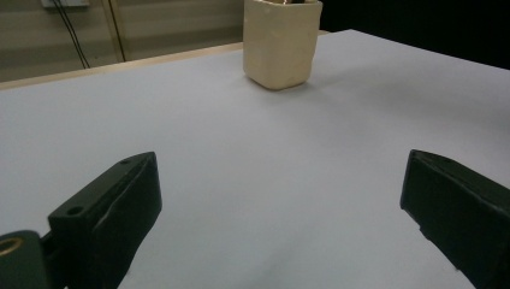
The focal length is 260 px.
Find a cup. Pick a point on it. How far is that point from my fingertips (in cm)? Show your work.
Where the fingertips would meet: pixel (277, 162), depth: about 11.4 cm
Cup: pixel (279, 41), depth: about 31.5 cm
Ahead = object depth - fingertip depth = 31.5 - 11.4 = 20.1 cm
Right of the fingertips: about 2.0 cm
Down from the fingertips: about -13.2 cm
Straight-line distance = sqrt(ahead^2 + right^2 + down^2) = sqrt(20.1^2 + 2.0^2 + (-13.2)^2) = 24.1 cm
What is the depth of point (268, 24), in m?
0.31
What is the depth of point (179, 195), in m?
0.21
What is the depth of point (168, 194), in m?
0.21
